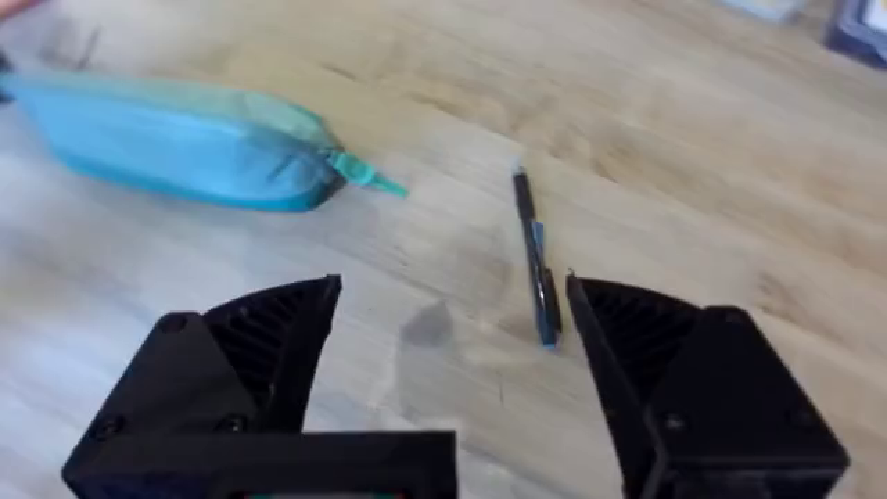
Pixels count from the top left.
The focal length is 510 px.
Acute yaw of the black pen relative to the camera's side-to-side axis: 82°
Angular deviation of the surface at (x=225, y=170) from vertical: 24°
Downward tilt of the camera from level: 81°
